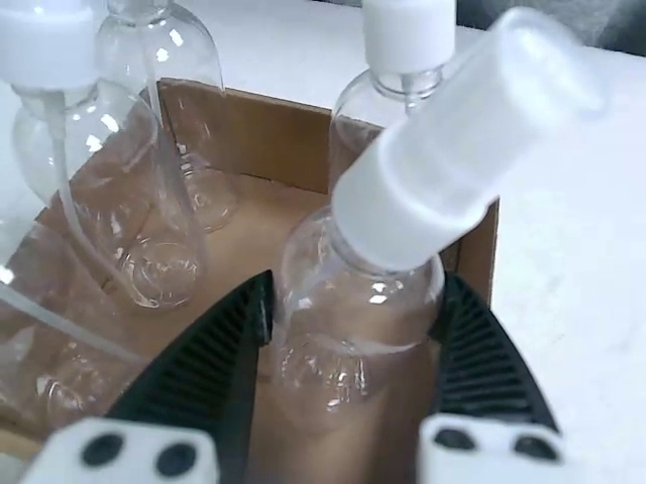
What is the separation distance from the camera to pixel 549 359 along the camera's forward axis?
18.1cm

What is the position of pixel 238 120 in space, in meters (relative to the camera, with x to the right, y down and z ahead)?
(-0.041, -0.053, 0.199)

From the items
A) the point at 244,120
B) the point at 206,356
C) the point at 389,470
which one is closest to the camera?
the point at 206,356

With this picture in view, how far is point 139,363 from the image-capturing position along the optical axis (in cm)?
17.7

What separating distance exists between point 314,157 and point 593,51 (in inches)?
8.69

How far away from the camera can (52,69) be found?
10.6 centimetres

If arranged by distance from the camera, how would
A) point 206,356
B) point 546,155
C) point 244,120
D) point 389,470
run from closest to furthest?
1. point 206,356
2. point 389,470
3. point 244,120
4. point 546,155

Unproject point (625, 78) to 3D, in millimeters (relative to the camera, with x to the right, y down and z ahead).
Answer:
(183, -103, 285)

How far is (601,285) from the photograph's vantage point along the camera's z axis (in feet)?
0.656

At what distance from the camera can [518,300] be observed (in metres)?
0.196

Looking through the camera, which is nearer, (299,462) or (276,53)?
(299,462)

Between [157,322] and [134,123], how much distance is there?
8.7 cm

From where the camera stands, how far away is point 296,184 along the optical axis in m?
0.225

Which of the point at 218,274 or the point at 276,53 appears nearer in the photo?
the point at 218,274

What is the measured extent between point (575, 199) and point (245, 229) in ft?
0.538

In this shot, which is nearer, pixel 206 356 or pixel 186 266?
pixel 206 356

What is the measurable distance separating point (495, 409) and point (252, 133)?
0.158 m

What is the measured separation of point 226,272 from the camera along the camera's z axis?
20.1 cm

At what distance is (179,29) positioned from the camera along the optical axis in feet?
0.493

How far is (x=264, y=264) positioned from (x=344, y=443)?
82mm

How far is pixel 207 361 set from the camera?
0.317 feet

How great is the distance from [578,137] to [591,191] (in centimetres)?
4.0

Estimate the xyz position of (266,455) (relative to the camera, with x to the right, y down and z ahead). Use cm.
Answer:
(-2.3, 7.5, 16.1)
